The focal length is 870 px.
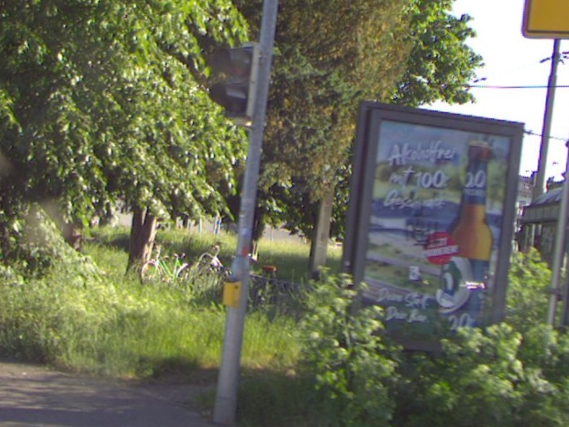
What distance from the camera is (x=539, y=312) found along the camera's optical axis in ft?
27.5

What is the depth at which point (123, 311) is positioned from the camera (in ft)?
30.2

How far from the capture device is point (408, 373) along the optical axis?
7.16 metres

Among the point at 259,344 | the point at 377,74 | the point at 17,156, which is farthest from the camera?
the point at 377,74

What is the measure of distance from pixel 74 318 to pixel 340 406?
125 inches

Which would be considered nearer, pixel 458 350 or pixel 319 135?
pixel 458 350

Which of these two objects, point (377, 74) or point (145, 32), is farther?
point (377, 74)

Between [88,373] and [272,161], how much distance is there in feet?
24.1

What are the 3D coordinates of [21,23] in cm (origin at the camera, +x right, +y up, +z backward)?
(-280, 196, -897)

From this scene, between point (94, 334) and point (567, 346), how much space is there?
14.1 feet

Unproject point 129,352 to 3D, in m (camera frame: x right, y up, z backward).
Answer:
(-1.55, -1.34, -8.49)

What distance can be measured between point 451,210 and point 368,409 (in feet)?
5.70

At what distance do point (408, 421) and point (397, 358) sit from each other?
23.3 inches

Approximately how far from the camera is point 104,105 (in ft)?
31.4

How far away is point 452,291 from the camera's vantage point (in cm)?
746

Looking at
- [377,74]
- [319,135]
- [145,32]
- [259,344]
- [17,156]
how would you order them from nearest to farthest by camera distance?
[145,32]
[259,344]
[17,156]
[319,135]
[377,74]

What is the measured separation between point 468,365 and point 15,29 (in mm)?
5787

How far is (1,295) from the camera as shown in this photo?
9.05m

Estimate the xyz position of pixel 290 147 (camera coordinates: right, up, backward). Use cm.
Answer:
(7, 108, -1497)

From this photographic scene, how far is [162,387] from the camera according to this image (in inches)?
308

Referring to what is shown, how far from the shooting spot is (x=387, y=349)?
23.7ft

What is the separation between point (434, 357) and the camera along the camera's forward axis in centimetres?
729

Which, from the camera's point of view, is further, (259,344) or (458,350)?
(259,344)
